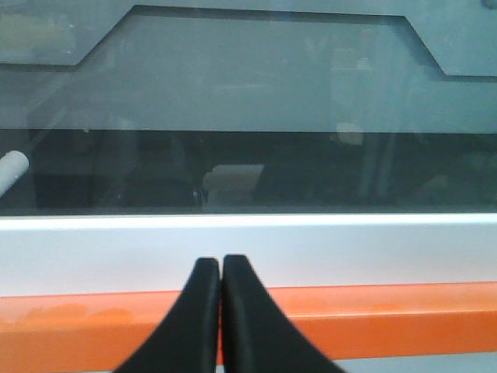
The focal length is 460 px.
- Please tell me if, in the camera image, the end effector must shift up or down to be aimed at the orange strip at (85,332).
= down
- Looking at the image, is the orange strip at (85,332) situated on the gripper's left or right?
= left
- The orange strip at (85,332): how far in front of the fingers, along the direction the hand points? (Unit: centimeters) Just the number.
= 5.6
